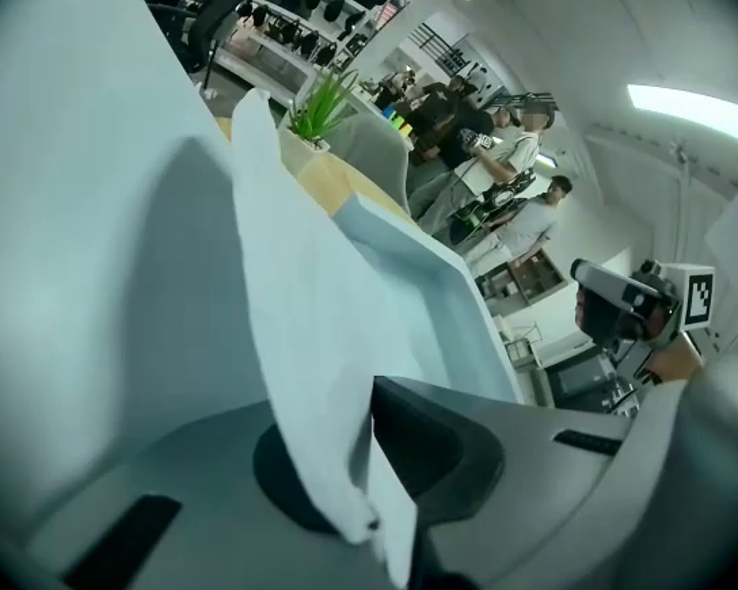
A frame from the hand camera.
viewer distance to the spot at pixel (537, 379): 364 cm
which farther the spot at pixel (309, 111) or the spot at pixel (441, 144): The spot at pixel (441, 144)
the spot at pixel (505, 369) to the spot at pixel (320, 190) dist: 33 cm
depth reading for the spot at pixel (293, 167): 20 cm
